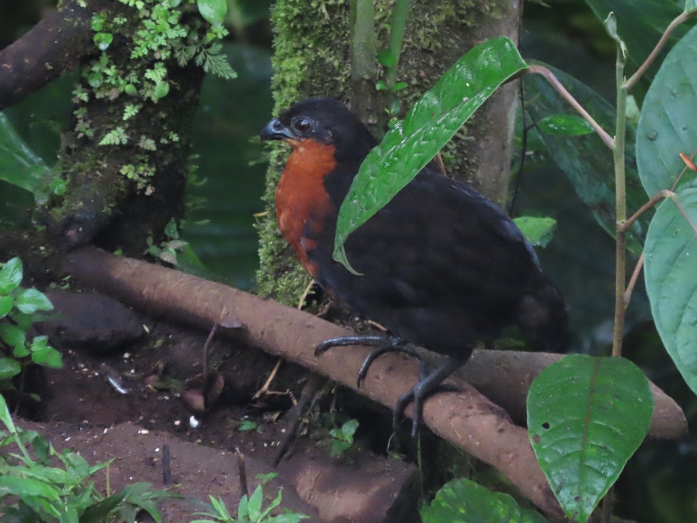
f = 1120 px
Please tell me how long the large glossy leaf near (x=426, y=131) is. [centimetres] Roughly is fine.
17
Estimate the true distance between the plant stem near (x=620, y=201) and the large glossy leaf near (x=426, y=131). [centimetres] Roughly is fine.
14
Depth reading at the plant stem near (x=620, y=201) in centimetres? Roughly is fine.
70
